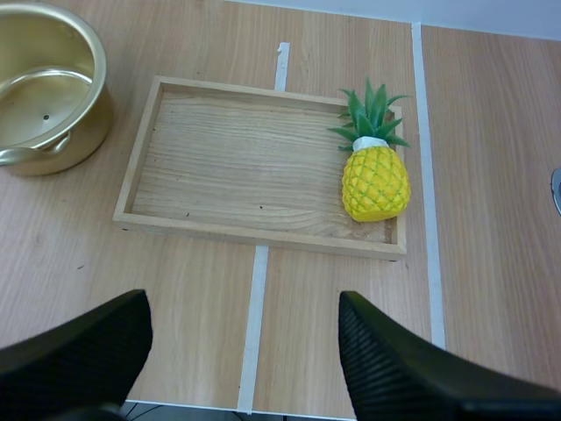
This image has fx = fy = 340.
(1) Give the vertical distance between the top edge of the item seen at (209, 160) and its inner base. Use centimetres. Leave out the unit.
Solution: 1.6
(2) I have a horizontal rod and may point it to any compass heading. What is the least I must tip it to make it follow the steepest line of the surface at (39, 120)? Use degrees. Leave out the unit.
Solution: 2
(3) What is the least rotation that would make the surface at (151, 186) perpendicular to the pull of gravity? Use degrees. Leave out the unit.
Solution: 1
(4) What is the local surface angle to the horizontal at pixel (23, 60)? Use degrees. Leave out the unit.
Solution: 72
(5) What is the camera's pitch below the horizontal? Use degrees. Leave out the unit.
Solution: 70
